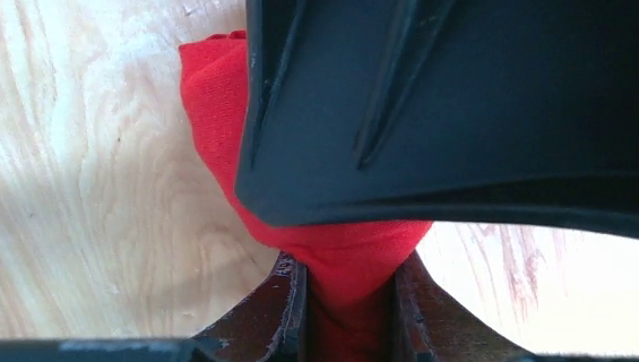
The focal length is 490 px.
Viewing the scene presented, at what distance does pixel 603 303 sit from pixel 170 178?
17.7cm

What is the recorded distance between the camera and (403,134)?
0.074 meters

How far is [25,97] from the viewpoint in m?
0.134

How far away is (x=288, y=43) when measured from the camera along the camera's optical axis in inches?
3.14

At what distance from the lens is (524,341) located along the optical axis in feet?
0.611

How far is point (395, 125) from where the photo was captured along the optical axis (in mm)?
74

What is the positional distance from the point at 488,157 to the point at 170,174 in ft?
0.337

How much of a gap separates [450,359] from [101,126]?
0.373 ft

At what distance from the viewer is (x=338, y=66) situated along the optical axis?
76 mm

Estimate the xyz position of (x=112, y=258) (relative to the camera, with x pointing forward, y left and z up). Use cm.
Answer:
(14.5, 5.9, -2.2)

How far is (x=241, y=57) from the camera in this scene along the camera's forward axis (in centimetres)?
10.3

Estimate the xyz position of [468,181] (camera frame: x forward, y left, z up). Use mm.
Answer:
(71, -22, 0)

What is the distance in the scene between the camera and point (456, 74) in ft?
0.208

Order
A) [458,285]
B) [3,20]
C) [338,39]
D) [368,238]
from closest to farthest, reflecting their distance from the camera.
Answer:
1. [338,39]
2. [368,238]
3. [3,20]
4. [458,285]

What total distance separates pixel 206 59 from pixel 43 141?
5.6 cm

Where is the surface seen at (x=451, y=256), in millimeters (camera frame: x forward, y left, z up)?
(172, -48, -27)

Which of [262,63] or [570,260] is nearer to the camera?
[262,63]

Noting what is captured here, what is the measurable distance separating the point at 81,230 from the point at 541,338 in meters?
0.170

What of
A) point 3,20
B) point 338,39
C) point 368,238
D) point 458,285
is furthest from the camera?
point 458,285

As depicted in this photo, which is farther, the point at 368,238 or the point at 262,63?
the point at 368,238

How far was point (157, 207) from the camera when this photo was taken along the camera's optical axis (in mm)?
146

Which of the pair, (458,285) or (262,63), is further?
(458,285)

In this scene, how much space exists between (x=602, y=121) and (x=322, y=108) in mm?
43
